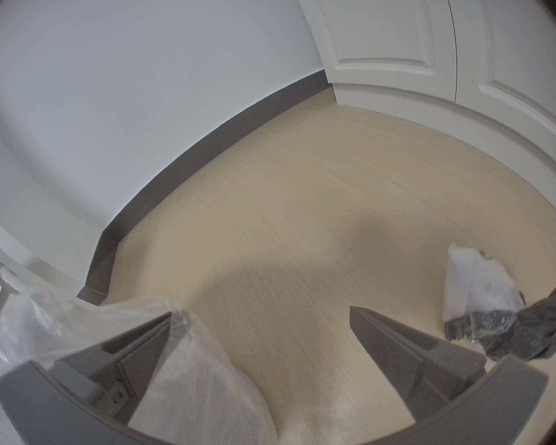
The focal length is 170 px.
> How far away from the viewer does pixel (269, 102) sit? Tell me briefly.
Pixel (269, 102) appears at a camera distance of 61.8 cm.
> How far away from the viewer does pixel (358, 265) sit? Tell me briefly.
Pixel (358, 265) appears at a camera distance of 22.6 cm.
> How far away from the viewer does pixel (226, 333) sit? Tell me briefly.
Pixel (226, 333) appears at a camera distance of 23.4 cm.
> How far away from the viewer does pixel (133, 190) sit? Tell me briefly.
Pixel (133, 190) appears at a camera distance of 54.5 cm.
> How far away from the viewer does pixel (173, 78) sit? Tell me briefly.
Pixel (173, 78) appears at a camera distance of 40.9 cm.
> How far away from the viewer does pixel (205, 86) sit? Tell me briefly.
Pixel (205, 86) appears at a camera distance of 47.8 cm.
